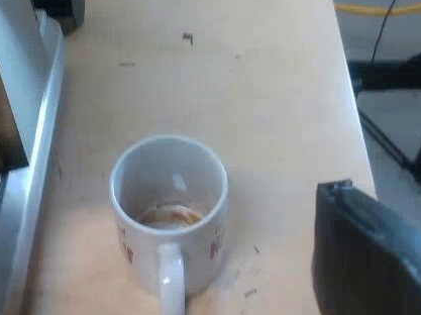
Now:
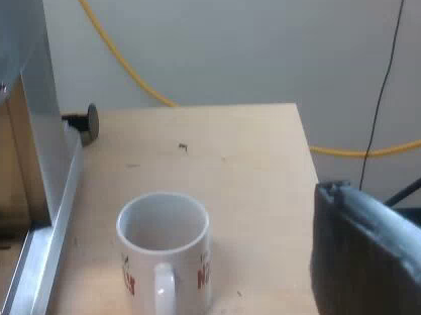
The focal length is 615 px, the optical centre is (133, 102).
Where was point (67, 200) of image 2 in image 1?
[46, 125]
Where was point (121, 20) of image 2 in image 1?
out of view
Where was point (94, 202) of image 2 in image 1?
[80, 116]
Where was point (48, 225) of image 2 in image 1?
[25, 166]
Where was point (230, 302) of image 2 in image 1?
[246, 259]
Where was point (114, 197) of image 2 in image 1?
[105, 109]
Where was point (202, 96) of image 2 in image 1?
out of view
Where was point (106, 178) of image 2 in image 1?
[94, 81]
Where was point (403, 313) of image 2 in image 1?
on the gripper
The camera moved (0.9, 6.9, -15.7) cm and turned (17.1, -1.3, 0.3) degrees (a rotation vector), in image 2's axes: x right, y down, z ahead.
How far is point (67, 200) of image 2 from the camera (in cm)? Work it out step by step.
In image 1: (46, 125)
Lens distortion: small
With the camera's turn undone = (46, 125) rotated by (-17.1, 1.3, -0.3) degrees = (56, 317)
Disparity in y = 317 − 200 = 117 px
Pixels from centre = 317 − 102 = 215 px
Depth = (focal length × move down − pixels from centre × move ahead) / disparity = (615 × 6.9 − 215 × (-15.7)) / 117 = (4243.5 − (-3375.5)) / 117 = 7619 / 117 = 65.1 cm
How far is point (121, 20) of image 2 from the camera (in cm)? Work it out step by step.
In image 1: out of view, so can't triangulate
Depth ≈ 134.7 cm
